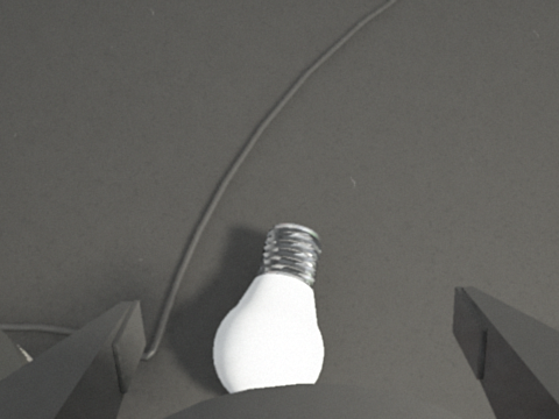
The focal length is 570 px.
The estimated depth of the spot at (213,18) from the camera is 14.4 in.
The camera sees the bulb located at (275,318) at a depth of 8.5 in.
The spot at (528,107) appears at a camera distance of 13.3 in.
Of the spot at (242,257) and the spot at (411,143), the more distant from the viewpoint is the spot at (411,143).
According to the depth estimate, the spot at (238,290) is 10.5 in from the camera.
